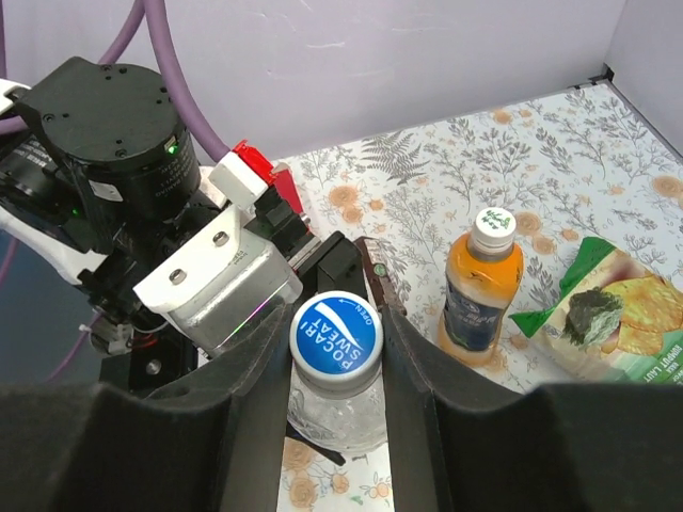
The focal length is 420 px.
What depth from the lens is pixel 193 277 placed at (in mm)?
142

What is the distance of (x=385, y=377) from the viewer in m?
0.130

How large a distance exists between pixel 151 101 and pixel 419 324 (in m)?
0.402

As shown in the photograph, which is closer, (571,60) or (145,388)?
(145,388)

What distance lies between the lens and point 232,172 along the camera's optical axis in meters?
0.143

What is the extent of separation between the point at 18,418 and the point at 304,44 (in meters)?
0.671

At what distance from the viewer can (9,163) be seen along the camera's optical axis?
0.216 meters

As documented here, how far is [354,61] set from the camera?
2.136 ft

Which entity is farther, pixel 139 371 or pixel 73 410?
pixel 139 371

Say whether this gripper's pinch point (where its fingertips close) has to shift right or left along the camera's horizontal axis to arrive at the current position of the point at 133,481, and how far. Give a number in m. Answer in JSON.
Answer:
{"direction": "left", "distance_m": 0.020}

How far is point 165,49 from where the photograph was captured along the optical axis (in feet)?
0.475

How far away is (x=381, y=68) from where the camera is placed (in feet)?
2.196

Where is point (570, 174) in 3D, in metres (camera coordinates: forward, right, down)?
(0.604, 0.332, -0.125)

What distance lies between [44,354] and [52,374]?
0.129 ft

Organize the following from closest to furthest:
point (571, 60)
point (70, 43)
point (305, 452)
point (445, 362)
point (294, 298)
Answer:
1. point (445, 362)
2. point (294, 298)
3. point (305, 452)
4. point (70, 43)
5. point (571, 60)

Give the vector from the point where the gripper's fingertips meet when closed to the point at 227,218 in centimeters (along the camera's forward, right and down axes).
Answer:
(1.0, -4.2, -3.5)

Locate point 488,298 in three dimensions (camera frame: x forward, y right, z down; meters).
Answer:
(0.341, 0.119, 0.031)

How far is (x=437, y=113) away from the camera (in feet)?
2.491

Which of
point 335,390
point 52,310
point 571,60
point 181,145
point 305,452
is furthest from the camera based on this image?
point 571,60

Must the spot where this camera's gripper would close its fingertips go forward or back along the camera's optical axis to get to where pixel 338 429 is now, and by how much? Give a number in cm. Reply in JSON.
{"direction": "forward", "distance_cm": 2.7}

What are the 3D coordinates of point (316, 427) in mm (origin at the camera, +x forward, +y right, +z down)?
(182, -11, 72)

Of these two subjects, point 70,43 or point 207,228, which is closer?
point 207,228

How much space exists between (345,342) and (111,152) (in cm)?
12.5

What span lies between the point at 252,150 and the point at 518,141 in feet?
2.011

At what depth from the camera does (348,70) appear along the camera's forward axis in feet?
2.172

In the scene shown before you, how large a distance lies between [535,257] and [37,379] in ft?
2.200

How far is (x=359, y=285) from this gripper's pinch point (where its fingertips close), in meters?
0.074
